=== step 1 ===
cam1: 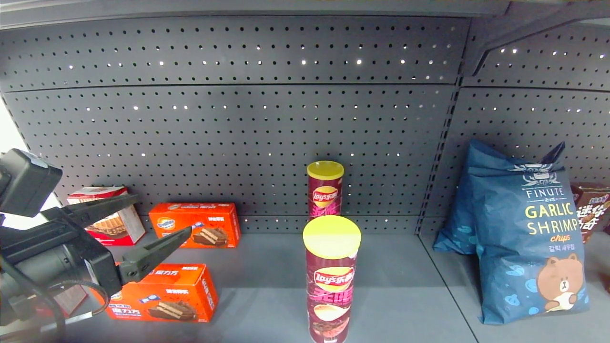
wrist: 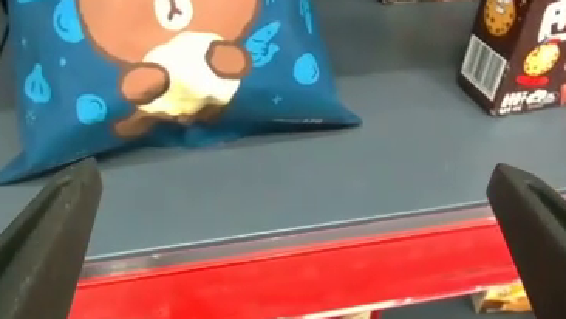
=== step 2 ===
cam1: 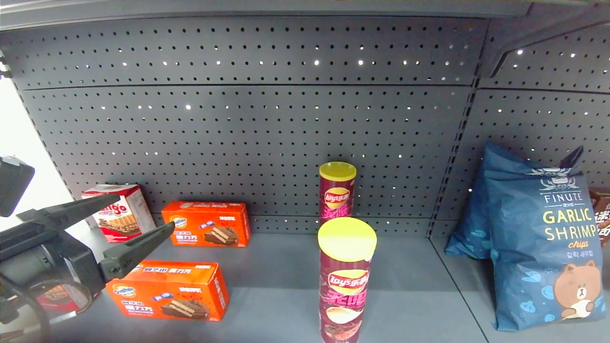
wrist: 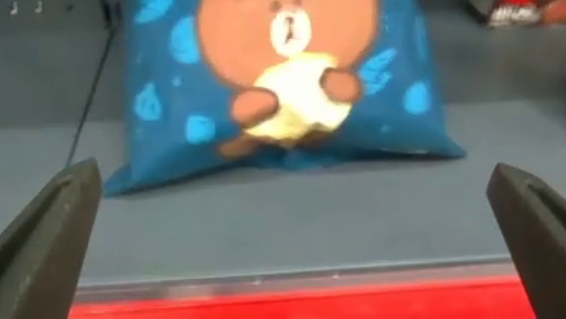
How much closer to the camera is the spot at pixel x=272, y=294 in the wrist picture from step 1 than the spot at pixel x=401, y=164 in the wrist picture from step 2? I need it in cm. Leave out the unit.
4.8

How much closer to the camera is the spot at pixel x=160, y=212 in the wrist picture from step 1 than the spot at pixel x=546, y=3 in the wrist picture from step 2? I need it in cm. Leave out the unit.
17.0

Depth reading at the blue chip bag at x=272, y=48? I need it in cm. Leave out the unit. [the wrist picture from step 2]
23.7

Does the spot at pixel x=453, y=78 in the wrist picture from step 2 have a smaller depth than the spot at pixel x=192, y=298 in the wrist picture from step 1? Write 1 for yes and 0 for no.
0

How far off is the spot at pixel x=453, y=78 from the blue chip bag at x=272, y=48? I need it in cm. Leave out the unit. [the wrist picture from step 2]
18.5

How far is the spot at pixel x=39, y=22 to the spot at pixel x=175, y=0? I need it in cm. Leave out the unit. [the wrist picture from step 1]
6.5

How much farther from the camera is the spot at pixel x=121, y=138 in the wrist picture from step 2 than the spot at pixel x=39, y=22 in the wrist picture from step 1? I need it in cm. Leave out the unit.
7.7

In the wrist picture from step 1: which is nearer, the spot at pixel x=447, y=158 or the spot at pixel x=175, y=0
spot at pixel x=175, y=0

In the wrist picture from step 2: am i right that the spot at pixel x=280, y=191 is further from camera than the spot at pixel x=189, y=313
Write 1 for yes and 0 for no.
1

